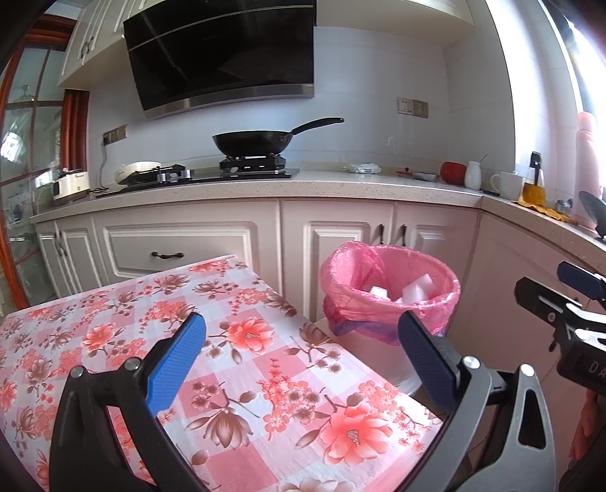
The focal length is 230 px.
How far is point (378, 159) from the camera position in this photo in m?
1.031

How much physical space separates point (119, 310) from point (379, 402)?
0.478 meters

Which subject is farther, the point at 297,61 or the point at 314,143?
the point at 314,143

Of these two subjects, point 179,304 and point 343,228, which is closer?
point 179,304

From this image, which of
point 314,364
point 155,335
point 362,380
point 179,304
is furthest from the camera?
point 179,304

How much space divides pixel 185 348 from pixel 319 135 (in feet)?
3.600

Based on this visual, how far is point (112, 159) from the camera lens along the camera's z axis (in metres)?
1.049

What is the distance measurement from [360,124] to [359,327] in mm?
985

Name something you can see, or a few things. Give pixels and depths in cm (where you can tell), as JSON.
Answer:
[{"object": "floral tablecloth", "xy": [227, 359], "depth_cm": 28.4}, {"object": "pink bag", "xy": [390, 293]}]

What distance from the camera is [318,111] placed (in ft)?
3.153

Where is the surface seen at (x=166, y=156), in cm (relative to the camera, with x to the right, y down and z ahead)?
(-73.8, -50.4, 105.2)

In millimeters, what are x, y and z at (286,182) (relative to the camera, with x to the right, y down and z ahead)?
(-35, -152, 525)

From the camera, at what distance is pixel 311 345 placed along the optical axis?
0.316m

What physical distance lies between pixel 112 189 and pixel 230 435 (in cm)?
142.5

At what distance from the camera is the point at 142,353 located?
0.266 metres

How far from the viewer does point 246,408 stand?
8.38 inches

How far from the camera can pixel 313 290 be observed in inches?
26.17

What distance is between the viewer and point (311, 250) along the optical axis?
619 mm
